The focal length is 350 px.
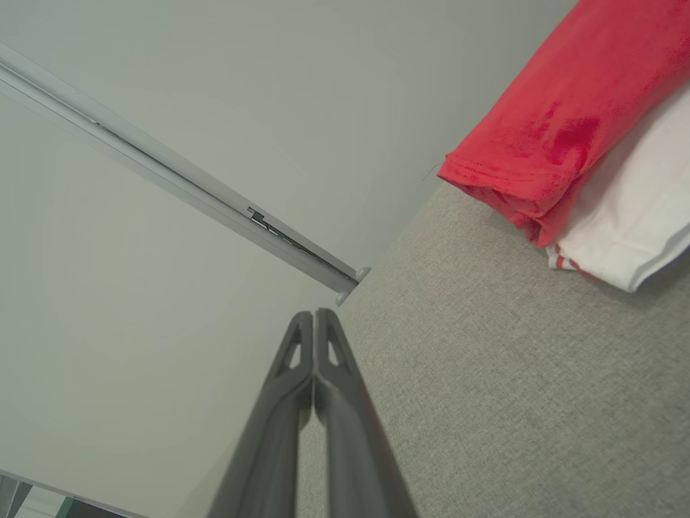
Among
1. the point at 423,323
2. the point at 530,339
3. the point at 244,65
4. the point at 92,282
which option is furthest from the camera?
the point at 92,282

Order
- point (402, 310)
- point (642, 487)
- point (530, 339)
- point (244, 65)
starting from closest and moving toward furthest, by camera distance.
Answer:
point (642, 487), point (530, 339), point (402, 310), point (244, 65)

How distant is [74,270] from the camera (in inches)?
26.10

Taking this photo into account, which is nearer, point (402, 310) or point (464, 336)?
point (464, 336)

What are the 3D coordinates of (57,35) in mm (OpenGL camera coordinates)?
(-448, 352, -526)

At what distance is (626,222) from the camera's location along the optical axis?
17.5cm

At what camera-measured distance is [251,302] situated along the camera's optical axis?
2.434ft

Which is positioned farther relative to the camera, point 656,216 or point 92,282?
point 92,282

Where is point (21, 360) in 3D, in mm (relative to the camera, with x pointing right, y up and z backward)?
(-733, -228, -711)

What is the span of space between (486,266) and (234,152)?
1.681 feet

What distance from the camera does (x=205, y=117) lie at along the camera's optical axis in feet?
1.99

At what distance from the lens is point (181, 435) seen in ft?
2.77

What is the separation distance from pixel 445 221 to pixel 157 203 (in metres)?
0.54

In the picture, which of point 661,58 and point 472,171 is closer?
point 661,58

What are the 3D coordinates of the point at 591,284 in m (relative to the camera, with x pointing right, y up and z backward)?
(0.124, -0.013, -0.191)

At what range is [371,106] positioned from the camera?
0.64 m

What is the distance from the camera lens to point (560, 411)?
0.16 meters

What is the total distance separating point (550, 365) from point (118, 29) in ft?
2.34

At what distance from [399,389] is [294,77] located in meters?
0.54

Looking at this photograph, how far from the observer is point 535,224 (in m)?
0.23

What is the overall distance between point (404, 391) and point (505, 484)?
0.09 m

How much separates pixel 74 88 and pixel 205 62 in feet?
0.72

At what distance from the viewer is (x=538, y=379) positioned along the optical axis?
0.592 feet
